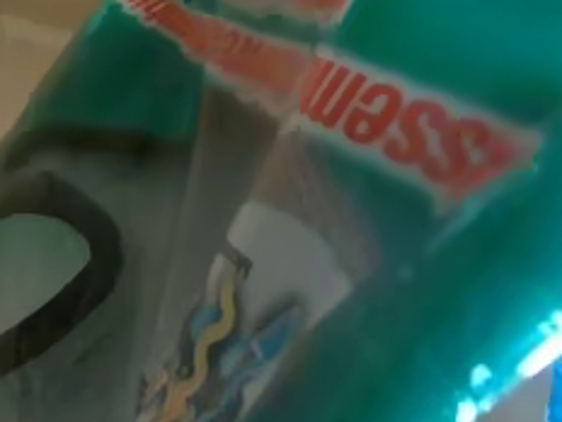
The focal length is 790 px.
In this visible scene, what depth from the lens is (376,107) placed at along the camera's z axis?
0.315 feet

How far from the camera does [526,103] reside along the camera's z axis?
8.9 cm

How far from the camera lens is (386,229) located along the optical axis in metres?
0.087

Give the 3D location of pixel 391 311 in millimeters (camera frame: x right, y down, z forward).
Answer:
(11, 10, 82)

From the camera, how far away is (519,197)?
3.33 inches

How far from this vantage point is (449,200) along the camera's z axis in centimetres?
8.7

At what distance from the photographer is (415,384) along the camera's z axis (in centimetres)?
7.9

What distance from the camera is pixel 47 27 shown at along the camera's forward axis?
40.27 inches

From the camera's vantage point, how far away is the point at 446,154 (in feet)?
0.294

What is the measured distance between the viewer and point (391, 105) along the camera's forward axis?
95 millimetres
